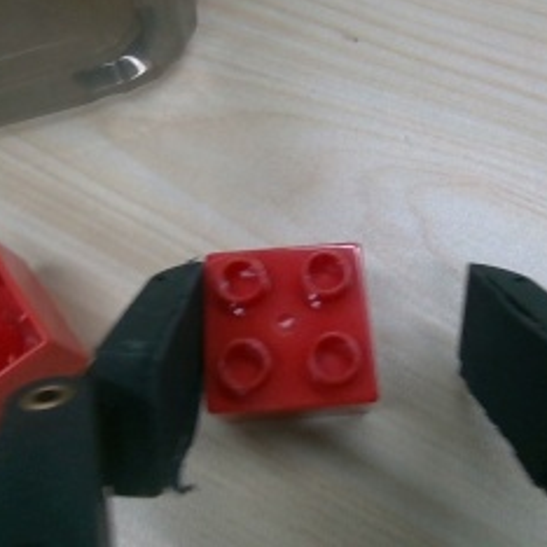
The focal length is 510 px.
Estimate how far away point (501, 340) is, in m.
0.078
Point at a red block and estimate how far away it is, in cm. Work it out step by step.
Pixel: (288, 330)
Edges: (280, 250), (293, 413)
Span in pixels = √((293 − 280)² + (413 − 250)²) = 164 px
Actual span ≈ 2.8 cm
Distance from the camera = focal length × actual span ÷ span in pixels = 510 × 2.8 ÷ 164 = 8.7 cm
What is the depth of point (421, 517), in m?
0.101
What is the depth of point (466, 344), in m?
0.096
